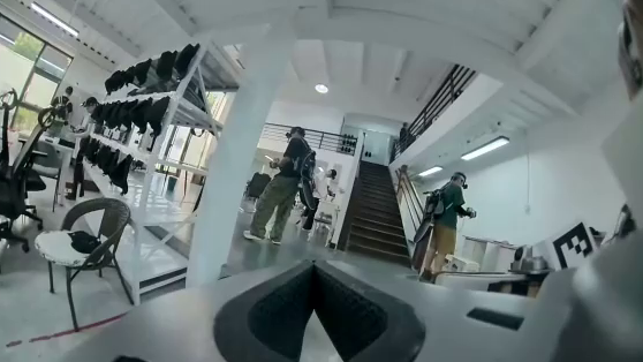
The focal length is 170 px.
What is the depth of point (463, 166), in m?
3.308
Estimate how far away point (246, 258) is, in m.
1.579
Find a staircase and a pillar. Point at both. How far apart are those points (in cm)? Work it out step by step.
Staircase: pixel (377, 212), depth: about 387.6 cm
Pillar: pixel (229, 173), depth: about 121.5 cm
Gap in the image plane: about 234.9 cm
Depth gap = 387.6 - 121.5 = 266.1 cm
Total distance = sqrt(gap in the image plane^2 + depth gap^2) = sqrt(234.9^2 + 266.1^2) = 354.9 cm
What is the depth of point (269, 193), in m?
2.281
